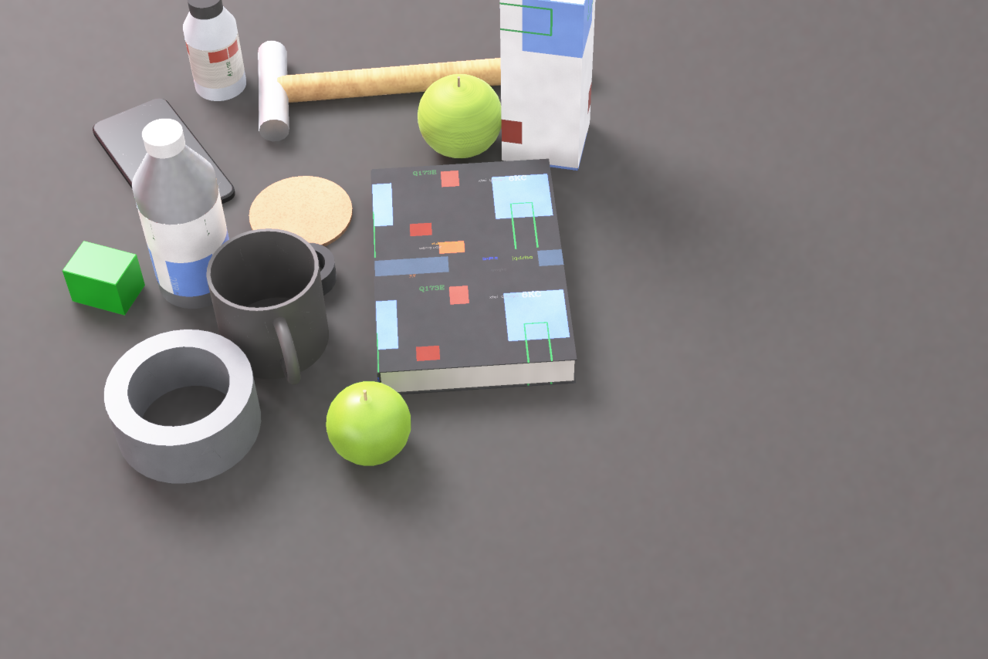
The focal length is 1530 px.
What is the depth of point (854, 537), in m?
1.105
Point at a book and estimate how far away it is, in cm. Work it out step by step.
Pixel: (469, 278)
Endpoints: (374, 282), (564, 271)
Size in the image = √((564 − 374)² + (282 − 271)²) = 190 px
Physical size ≈ 15.4 cm
Distance from the camera = focal length × physical size ÷ size in the image = 1530 × 15.4 ÷ 190 = 124.0 cm
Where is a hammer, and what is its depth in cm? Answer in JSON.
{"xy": [346, 84], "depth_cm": 140.2}
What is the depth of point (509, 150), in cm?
135.3
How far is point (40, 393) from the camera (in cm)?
120.0
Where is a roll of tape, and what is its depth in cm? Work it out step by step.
Pixel: (170, 373)
Endpoints: (164, 332), (201, 480)
Size in the image = √((201 − 164)² + (480 − 332)²) = 153 px
Physical size ≈ 12.0 cm
Distance from the camera = focal length × physical size ÷ size in the image = 1530 × 12.0 ÷ 153 = 120.0 cm
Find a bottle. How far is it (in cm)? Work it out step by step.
Pixel: (178, 214)
Endpoints: (141, 223), (221, 203)
Size in the image = √((221 − 141)² + (223 − 203)²) = 82 px
Physical size ≈ 6.3 cm
Distance from the camera = focal length × physical size ÷ size in the image = 1530 × 6.3 ÷ 82 = 117.5 cm
